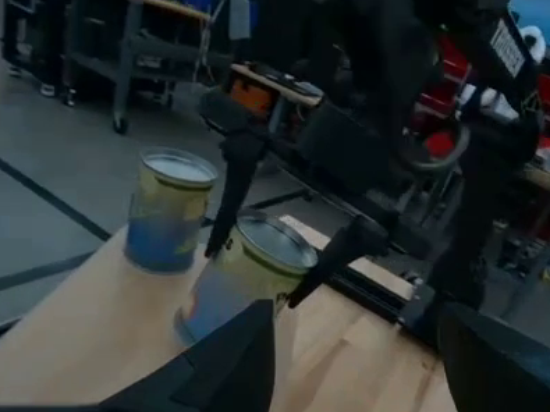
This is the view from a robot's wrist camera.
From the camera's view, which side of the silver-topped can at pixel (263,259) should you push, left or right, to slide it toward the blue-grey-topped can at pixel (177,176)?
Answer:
right
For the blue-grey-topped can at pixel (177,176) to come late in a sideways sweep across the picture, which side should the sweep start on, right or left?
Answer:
right
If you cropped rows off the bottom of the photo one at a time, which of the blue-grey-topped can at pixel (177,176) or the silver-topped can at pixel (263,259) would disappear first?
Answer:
the silver-topped can
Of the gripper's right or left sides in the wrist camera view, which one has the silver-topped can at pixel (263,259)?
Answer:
left
